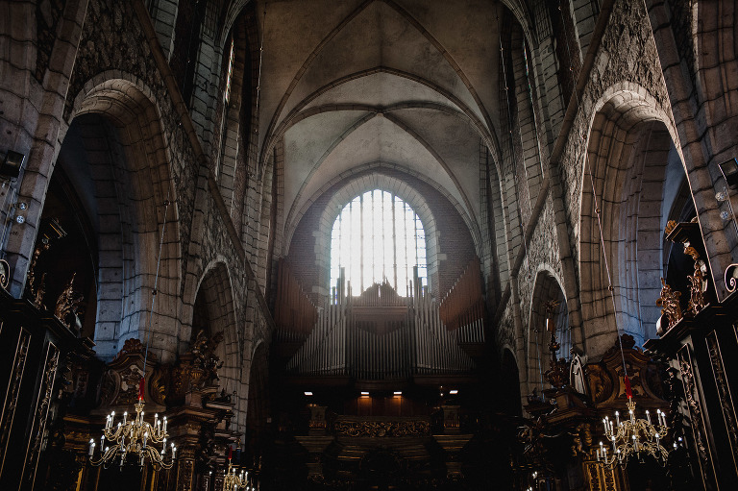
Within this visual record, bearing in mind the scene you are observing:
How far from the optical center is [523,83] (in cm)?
1602

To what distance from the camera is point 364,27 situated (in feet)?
61.3

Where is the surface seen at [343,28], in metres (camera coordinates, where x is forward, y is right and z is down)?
(18.41, -0.69, -5.85)

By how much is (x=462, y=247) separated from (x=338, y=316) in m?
5.93

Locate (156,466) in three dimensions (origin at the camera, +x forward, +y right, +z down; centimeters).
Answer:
(941, -293, 304)

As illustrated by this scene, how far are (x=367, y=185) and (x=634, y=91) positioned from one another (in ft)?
55.3

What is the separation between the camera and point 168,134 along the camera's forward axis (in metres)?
10.6

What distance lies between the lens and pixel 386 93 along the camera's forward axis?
21.5 m

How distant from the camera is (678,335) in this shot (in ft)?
21.1

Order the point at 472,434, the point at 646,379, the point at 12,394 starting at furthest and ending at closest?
the point at 472,434 → the point at 646,379 → the point at 12,394

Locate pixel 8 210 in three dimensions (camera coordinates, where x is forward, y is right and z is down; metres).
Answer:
(6.00, -3.17, -0.30)

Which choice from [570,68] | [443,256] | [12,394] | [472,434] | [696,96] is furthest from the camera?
[443,256]

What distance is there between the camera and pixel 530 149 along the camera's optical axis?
587 inches

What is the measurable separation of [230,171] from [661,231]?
8.75 metres

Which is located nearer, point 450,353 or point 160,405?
point 160,405

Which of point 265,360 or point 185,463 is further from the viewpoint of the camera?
point 265,360

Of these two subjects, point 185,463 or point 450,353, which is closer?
point 185,463

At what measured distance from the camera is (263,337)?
18109 mm

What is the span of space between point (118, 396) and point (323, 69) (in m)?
12.3

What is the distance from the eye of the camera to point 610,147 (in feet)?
33.7

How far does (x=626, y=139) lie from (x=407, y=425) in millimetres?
9799

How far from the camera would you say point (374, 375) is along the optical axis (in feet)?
61.5

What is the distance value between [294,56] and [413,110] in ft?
17.0
